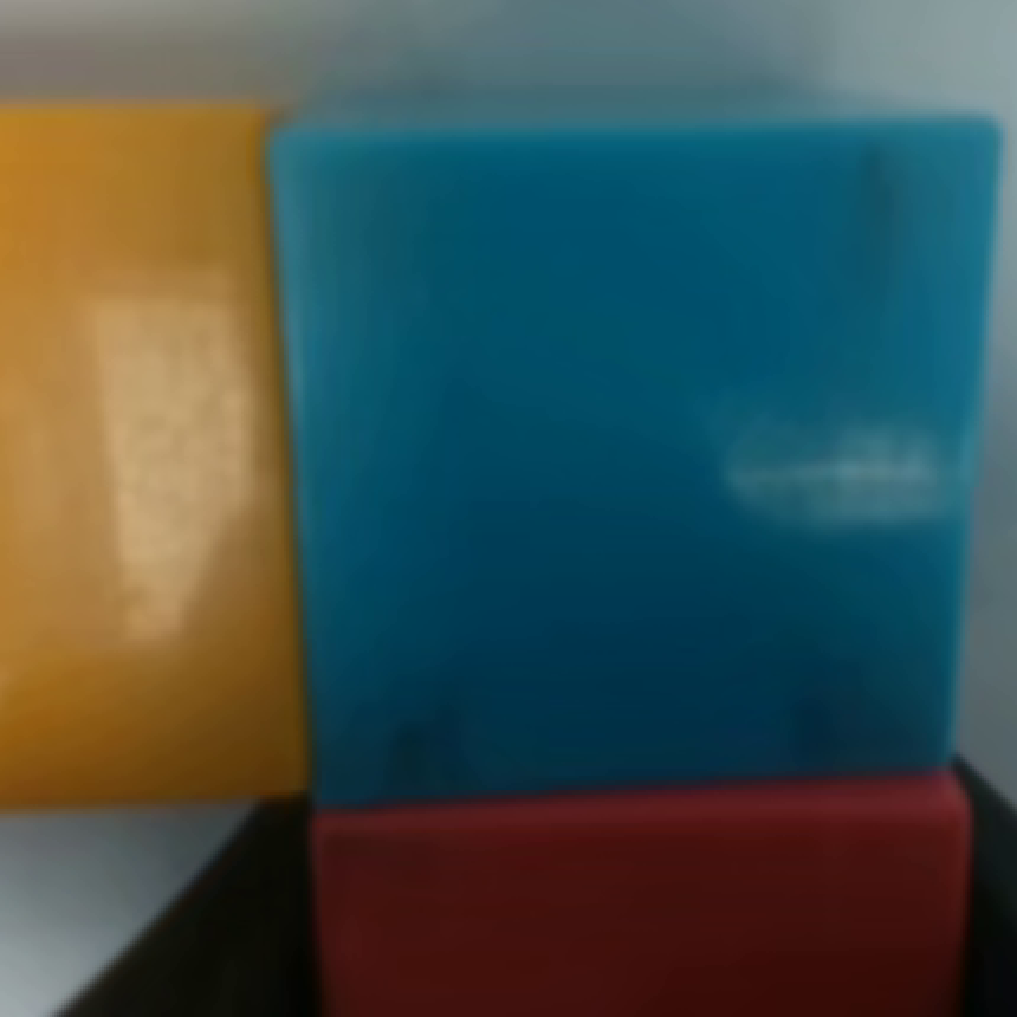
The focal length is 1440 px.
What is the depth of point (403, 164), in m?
0.080
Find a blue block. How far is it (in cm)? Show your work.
Position in the image: (635, 436)
Edge pixels: (297, 461), (975, 455)
Span in the image = √((975 - 297)² + (461 - 455)²) = 678 px
Real span ≈ 4.1 cm
Depth = focal length × real span / span in the image = 1440 × 4.1 / 678 = 8.7 cm
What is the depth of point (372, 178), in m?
0.080
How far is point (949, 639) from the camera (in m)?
0.091
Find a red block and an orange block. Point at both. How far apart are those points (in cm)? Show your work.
Red block: pixel (639, 899), depth ≈ 9.1 cm
Orange block: pixel (41, 452), depth ≈ 8.7 cm
Difference across the image ≈ 4.6 cm
Depth difference = 9.1 - 8.7 = 0.4 cm
Straight-line distance = √(difference across the image² + depth difference²) = √(4.6² + 0.4²) = 4.6 cm
